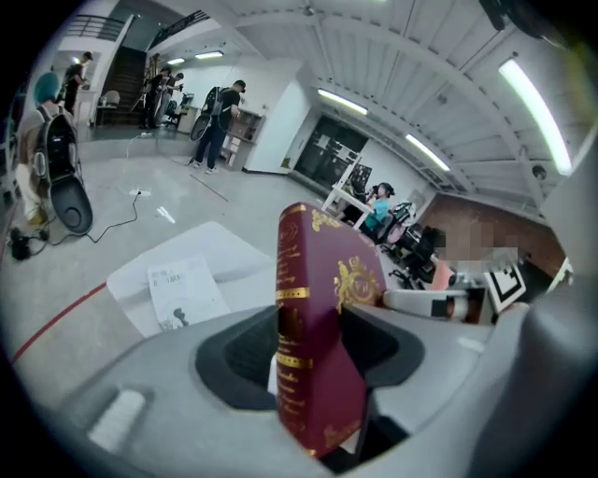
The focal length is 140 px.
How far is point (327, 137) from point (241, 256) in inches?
208.74

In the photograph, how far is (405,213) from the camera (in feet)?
6.088

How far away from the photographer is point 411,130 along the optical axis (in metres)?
2.318

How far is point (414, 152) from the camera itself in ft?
10.009

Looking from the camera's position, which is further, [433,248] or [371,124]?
[371,124]

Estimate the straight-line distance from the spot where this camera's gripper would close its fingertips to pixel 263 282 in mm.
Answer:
443

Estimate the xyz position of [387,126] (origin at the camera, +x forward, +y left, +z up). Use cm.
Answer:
(290.8, -215.1, 295.2)

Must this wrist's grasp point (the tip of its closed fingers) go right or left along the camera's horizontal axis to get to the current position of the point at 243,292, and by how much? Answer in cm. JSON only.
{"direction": "left", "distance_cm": 21.7}

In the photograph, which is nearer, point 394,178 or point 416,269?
point 416,269

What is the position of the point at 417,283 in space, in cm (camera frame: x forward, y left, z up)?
(284.8, -269.3, -115.2)

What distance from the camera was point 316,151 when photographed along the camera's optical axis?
15.198 feet

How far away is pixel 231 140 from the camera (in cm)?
238.5

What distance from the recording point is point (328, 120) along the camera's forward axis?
13.522 feet

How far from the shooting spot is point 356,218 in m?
2.218

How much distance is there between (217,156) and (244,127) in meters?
1.180

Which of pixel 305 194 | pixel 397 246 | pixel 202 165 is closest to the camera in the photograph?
pixel 202 165

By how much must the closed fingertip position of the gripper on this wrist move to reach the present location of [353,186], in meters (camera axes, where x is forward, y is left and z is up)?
(1.674, -0.618, 0.727)

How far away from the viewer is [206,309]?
0.318 metres

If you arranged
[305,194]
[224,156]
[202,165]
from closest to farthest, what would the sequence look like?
[202,165] → [224,156] → [305,194]

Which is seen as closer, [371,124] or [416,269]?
[416,269]

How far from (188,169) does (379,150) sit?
5.111 metres

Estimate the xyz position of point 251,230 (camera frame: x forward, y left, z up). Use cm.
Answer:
(144.8, 58.7, 6.7)

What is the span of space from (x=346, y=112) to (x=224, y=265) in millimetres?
4688

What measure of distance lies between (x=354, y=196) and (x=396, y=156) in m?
3.724

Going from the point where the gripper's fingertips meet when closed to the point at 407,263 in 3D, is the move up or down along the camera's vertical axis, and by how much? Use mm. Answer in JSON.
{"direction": "down", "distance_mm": 459}

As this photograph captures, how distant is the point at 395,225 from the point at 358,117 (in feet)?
10.925

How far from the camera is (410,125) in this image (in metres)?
2.259
